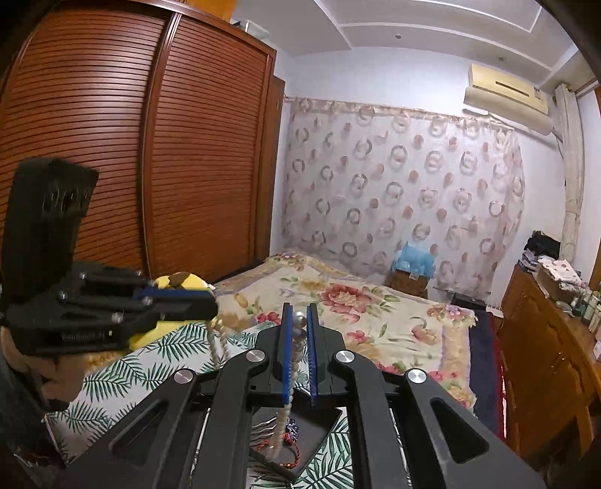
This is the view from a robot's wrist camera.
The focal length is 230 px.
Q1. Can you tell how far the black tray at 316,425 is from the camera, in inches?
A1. 12.0 in

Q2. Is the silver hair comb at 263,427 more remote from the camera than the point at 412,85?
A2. no

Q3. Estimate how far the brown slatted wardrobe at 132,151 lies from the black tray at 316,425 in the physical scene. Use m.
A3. 1.036 m

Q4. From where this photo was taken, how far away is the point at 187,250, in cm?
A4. 103.1 cm

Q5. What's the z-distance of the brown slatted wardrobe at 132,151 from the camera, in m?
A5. 0.666 m

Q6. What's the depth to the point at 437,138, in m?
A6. 1.505 m

